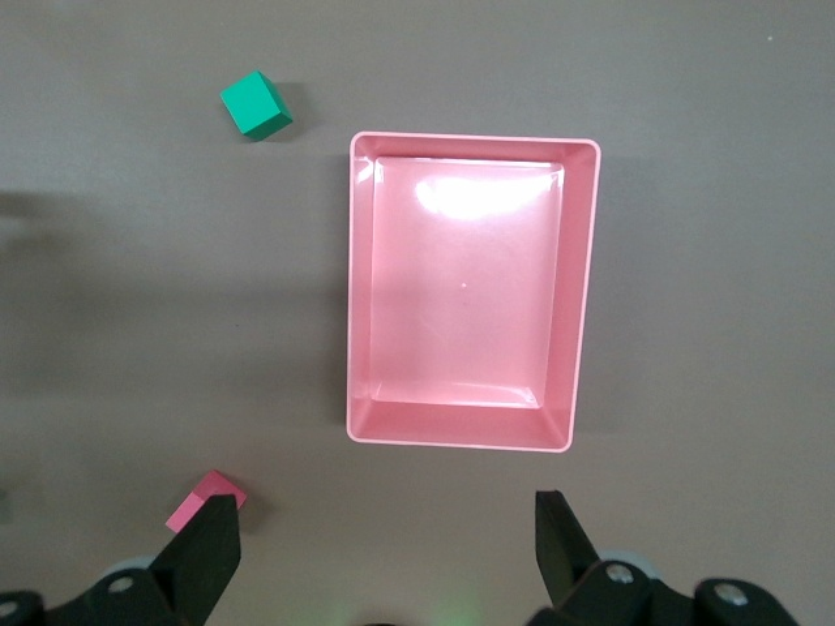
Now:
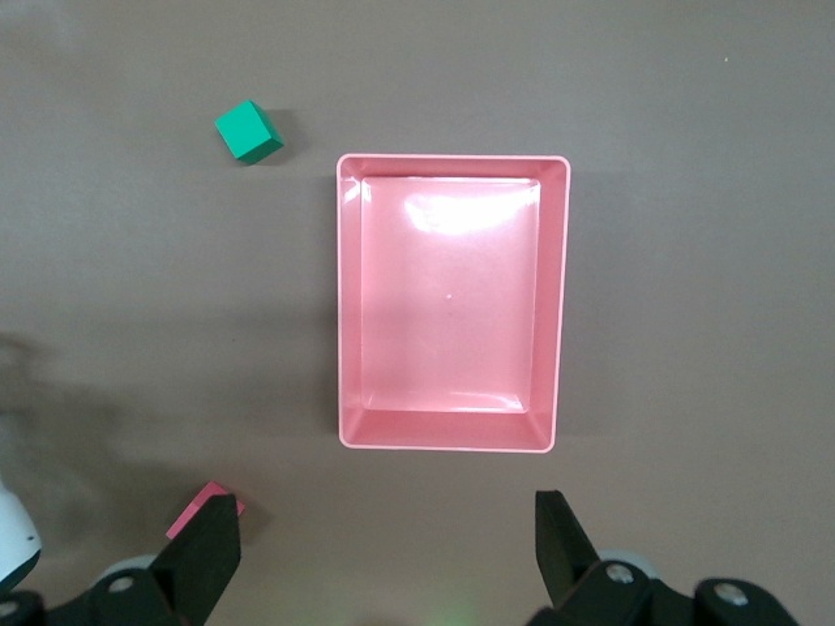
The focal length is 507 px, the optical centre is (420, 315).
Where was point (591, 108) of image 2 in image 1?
[621, 89]
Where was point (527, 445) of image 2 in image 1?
[542, 443]
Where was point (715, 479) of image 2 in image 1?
[734, 481]
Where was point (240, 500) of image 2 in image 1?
[242, 491]
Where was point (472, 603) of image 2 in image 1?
[478, 600]
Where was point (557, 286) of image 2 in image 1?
[581, 278]
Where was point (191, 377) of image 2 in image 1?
[192, 363]
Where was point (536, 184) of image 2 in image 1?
[560, 169]
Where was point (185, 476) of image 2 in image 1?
[186, 464]
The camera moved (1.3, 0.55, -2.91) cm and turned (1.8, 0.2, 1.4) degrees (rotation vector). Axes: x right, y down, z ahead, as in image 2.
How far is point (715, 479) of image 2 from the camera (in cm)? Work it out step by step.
In image 1: (734, 481)
Lens distortion: small
Without the rotation = (734, 481) rotated by (-1.8, -0.2, -1.4) degrees = (739, 491)
Shift in x = 739 - 715 = 24 px
Pixels from centre = 739 - 420 = 319 px
Depth = (focal length * move right - pixels from centre * move ahead) / shift = (507 * 1.3 - 319 * (-2.91)) / 24 = (659.1 - (-928.29)) / 24 = 1587.39 / 24 = 66.1 cm
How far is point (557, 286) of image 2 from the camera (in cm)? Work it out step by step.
In image 1: (581, 278)
Lens distortion: small
Without the rotation = (581, 278) rotated by (-1.8, -0.2, -1.4) degrees = (578, 290)
Shift in x = 578 - 557 = 21 px
Pixels from centre = 578 - 420 = 158 px
Depth = (focal length * move right - pixels from centre * move ahead) / shift = (507 * 1.3 - 158 * (-2.91)) / 21 = (659.1 - (-459.78)) / 21 = 1118.88 / 21 = 53.3 cm
